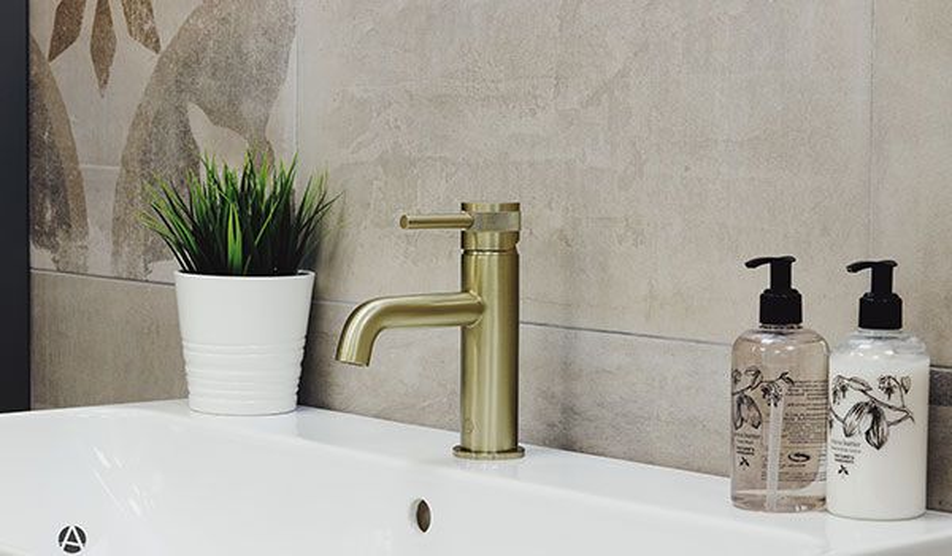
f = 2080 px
Question: What would the faucet base plate measure tip to tip?
Options: 0.12 m | 0.03 m | 0.06 m | 0.25 m
Answer: 0.06 m

Question: How long is the soap bottle cap at 879,297 at its longest point?
Options: 0.09 m | 0.05 m
Answer: 0.05 m

Question: What's the overall length of the white soap dispenser at 878,410?
Options: 0.36 m | 0.17 m | 0.08 m | 0.04 m
Answer: 0.17 m

